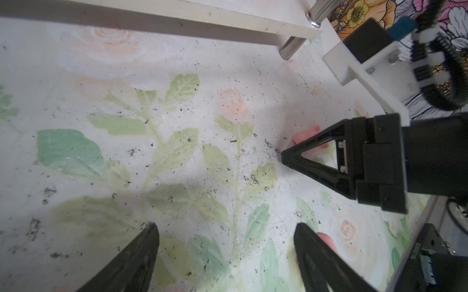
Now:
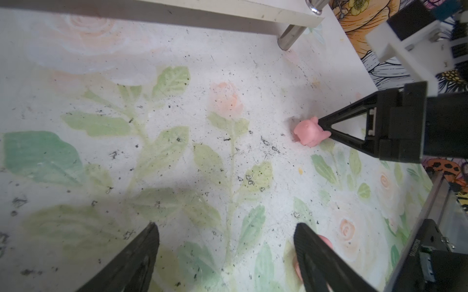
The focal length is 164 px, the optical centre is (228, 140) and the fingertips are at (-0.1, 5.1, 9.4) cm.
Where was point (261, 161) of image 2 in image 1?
[265, 162]
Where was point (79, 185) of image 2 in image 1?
[101, 179]
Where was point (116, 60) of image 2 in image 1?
[134, 67]
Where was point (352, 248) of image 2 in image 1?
[353, 248]
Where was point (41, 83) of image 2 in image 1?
[69, 86]
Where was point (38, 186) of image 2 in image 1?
[66, 178]
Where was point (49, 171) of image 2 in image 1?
[75, 165]
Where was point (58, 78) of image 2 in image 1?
[83, 82]
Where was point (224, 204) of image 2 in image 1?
[231, 200]
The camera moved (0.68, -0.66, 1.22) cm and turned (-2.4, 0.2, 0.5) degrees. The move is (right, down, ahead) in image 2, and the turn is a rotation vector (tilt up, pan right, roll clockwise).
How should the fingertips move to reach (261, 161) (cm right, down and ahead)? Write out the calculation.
Match in image 1: (265, 162)
Lens distortion: small
Corrected for the turn = (265, 162) rotated by (2.4, -0.2, -0.5) degrees = (264, 155)
Parallax in y = 155 - 161 = -6 px, too small to triangulate
Estimated depth ≈ 19.2 cm
Right of the camera ≈ 3.9 cm
Down from the camera ≈ 2.3 cm
Offset = (right, down, depth) - fingertips = (3.9, 2.3, 19.2) - (-0.1, 5.1, 9.4) = (4.0, -2.8, 9.8) cm
Is that point where the fingertips would close? no
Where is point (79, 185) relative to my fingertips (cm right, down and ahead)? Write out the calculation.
Match in image 1: (101, 179)
Lens distortion: small
Corrected for the turn = (101, 179) rotated by (2.4, -0.2, -0.5) degrees = (102, 173)
Parallax in x = 102 - 79 = 23 px
Pixels from centre = 102 - 228 = -126 px
Depth = (focal length × move right - pixels from centre × move ahead) / parallax = (164 × 0.68 - (-126) × 1.22) / 23 = (111.52 - (-153.72)) / 23 = 265.24 / 23 = 11.5 cm
Right of the camera ≈ -10.4 cm
Down from the camera ≈ 3.0 cm
Offset = (right, down, depth) - fingertips = (-10.4, 3.0, 11.5) - (-0.1, 5.1, 9.4) = (-10.3, -2.1, 2.1) cm
Is that point where the fingertips would close? no
